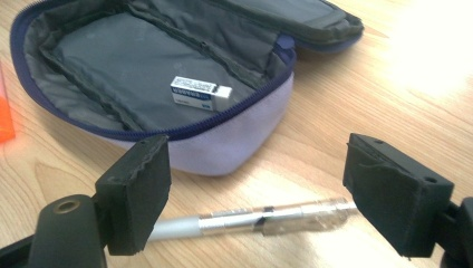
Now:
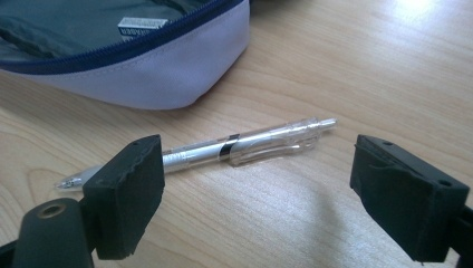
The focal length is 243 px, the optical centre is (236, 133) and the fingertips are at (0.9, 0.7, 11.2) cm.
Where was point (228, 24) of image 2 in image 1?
[273, 103]
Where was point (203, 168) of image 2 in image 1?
[238, 234]
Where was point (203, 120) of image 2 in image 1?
[240, 184]
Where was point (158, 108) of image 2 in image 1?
[204, 174]
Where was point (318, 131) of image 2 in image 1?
[346, 213]
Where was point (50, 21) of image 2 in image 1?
[107, 64]
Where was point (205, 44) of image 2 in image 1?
[252, 121]
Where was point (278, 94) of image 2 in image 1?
[310, 165]
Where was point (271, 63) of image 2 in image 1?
[305, 130]
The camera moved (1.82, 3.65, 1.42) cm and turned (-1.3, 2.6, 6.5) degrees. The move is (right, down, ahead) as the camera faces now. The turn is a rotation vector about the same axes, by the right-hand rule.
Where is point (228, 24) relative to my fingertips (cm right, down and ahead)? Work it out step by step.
Same point in image 1: (273, 103)
Lens distortion: small
Without the rotation = (273, 103) rotated by (1.3, -2.6, -6.5) degrees = (258, 94)
Shift in y = 94 - 24 = 70 px
Pixels from centre = 94 - 133 = -39 px
Depth = (focal length * move down - pixels from centre * move ahead) / shift = (243 * 3.65 - (-39) * 1.42) / 70 = (886.95 - (-55.38)) / 70 = 942.33 / 70 = 13.5 cm
Right of the camera = (x - centre x) * depth / focal length = (228 - 236) * 13.5 / 243 = -0.4 cm
Down from the camera = (y - centre y) * depth / focal length = (24 - 133) * 13.5 / 243 = -6.1 cm
From the fingertips = (right, down, depth) - fingertips = (-0.4, -6.1, 13.5) - (0.9, 0.7, 11.2) = (-1.3, -6.8, 2.3) cm
If I closed now, would that point be between the fingertips? no
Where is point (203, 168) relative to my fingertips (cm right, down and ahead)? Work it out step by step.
Same point in image 1: (238, 234)
Lens distortion: small
Without the rotation = (238, 234) rotated by (1.3, -2.6, -6.5) degrees = (238, 227)
Shift in y = 227 - 168 = 59 px
Pixels from centre = 227 - 133 = 94 px
Depth = (focal length * move down - pixels from centre * move ahead) / shift = (243 * 3.65 - 94 * 1.42) / 59 = (886.95 - 133.48) / 59 = 753.47 / 59 = 12.8 cm
Right of the camera = (x - centre x) * depth / focal length = (203 - 236) * 12.8 / 243 = -1.7 cm
Down from the camera = (y - centre y) * depth / focal length = (168 - 133) * 12.8 / 243 = 1.8 cm
From the fingertips = (right, down, depth) - fingertips = (-1.7, 1.8, 12.8) - (0.9, 0.7, 11.2) = (-2.6, 1.1, 1.6) cm
If I closed now, would that point be between the fingertips? maybe
